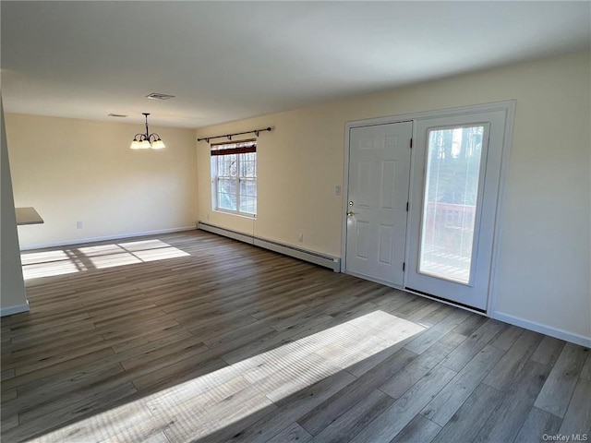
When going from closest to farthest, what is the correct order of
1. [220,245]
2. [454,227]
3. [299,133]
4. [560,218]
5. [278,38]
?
[278,38] → [560,218] → [454,227] → [299,133] → [220,245]

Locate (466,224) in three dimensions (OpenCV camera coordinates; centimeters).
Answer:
(177, 3, 335)

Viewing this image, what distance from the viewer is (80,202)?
246 inches

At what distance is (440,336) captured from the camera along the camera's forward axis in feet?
9.50

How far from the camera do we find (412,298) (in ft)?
12.3

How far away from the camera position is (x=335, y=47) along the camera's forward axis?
8.28ft

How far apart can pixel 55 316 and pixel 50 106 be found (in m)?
3.37

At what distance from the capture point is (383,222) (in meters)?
4.11

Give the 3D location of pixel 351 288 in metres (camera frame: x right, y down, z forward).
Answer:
(0.70, 0.84, 4.05)

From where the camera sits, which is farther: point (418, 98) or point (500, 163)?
point (418, 98)

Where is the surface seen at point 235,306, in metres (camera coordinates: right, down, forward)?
(-0.64, 0.92, 3.49)

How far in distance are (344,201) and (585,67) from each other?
8.90 ft

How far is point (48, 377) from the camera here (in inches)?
90.5

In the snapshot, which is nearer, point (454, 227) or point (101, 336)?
point (101, 336)

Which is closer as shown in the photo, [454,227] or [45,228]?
[454,227]

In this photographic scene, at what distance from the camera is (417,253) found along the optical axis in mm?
3779

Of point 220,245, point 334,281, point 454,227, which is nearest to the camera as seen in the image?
point 454,227

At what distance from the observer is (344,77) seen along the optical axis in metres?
3.35

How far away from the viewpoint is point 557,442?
179cm

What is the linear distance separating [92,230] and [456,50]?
6.76 meters

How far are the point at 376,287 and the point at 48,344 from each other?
339cm

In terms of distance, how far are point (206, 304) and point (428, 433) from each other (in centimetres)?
246

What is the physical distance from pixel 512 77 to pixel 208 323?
361 centimetres
